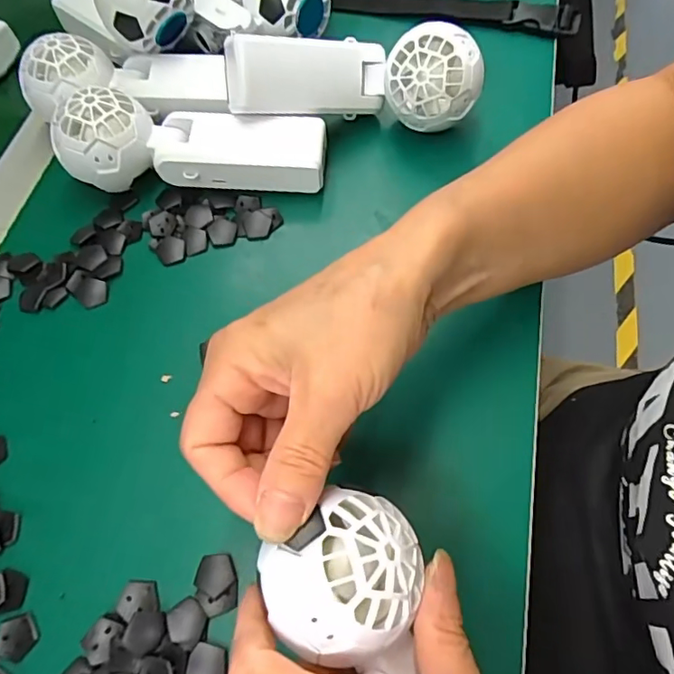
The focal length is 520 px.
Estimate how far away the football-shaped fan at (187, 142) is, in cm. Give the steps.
Edges: (50, 132), (324, 170)
Physical size ≈ 17.8 cm
Size in the image = √((324 - 50)² + (170 - 132)²) = 277 px
Depth = focal length × physical size / size in the image = 520 × 17.8 / 277 = 33.4 cm
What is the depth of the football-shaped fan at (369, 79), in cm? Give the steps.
Edges: (227, 90), (484, 74)
Physical size ≈ 17.0 cm
Size in the image = √((484 - 227)² + (90 - 74)²) = 257 px
Depth = focal length × physical size / size in the image = 520 × 17.0 / 257 = 34.4 cm
